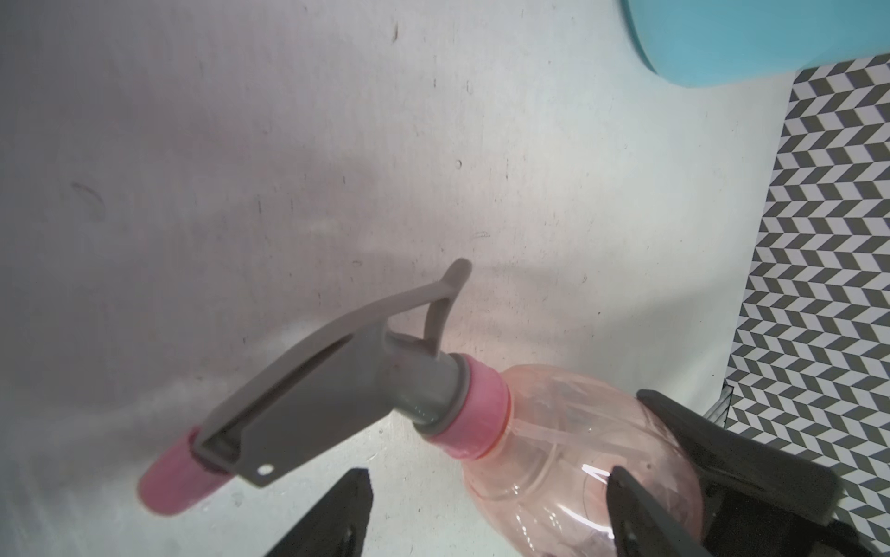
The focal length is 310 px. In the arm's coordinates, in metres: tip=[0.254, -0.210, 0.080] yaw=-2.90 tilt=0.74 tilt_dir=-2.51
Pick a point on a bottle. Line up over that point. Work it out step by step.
Bottle: at (539, 428)
Spot straight below the gripper: (431, 438)
Gap right in the image ≈ 0.040 m
Gap up in the image ≈ -0.006 m, after correcting for the viewing angle (in raw pixels, the point is above the landing spot)
Image right, in the arm's axes = (cos(yaw), sin(yaw)) = (cos(-2.90), sin(-2.90)) = (-0.971, -0.239)
Image up, in the arm's axes = (-sin(yaw), cos(yaw)) = (0.239, -0.971)
Move = gap right * image right + gap up * image up = 0.040 * (-0.971, -0.239) + (-0.006) * (0.239, -0.971) = (-0.040, -0.004) m
Goal = tip + move = (0.254, -0.210) + (-0.040, -0.004) = (0.214, -0.214) m
Distance to move = sqrt((-0.040)^2 + (-0.004)^2) = 0.040 m
Lined up to begin with (within 0.02 m)? 0.040 >= 0.02, so no
